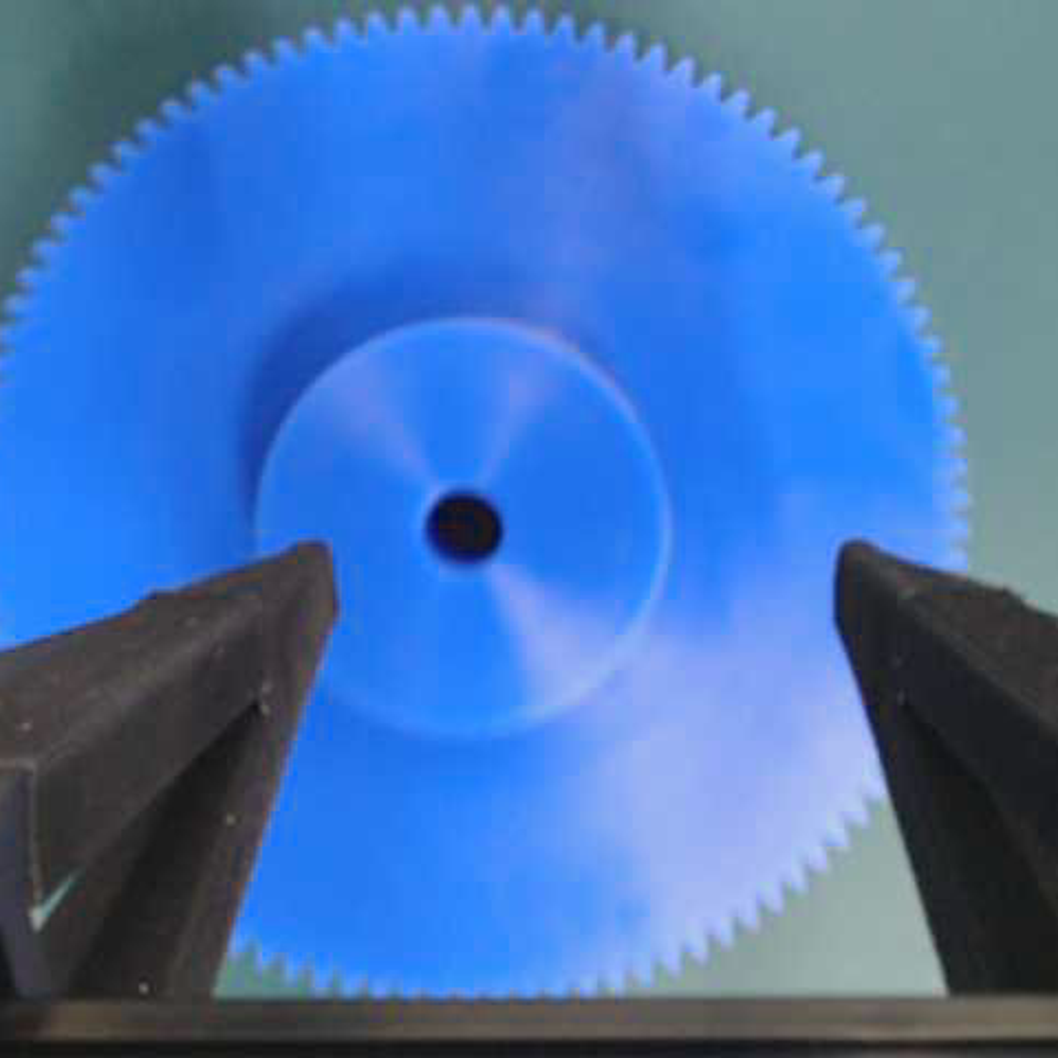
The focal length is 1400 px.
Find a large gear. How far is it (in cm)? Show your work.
Position in the image: (474, 530)
Endpoints: (162, 116), (802, 874)
Apparent span = sqrt((802 - 162)**2 + (874 - 116)**2) = 992 px
Actual span ~ 14.8 cm
Distance from the camera = focal length * actual span / apparent span = 1400 * 14.8 / 992 = 20.9 cm
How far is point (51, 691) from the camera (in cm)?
11.2
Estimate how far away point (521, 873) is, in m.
0.215
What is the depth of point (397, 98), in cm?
20.4
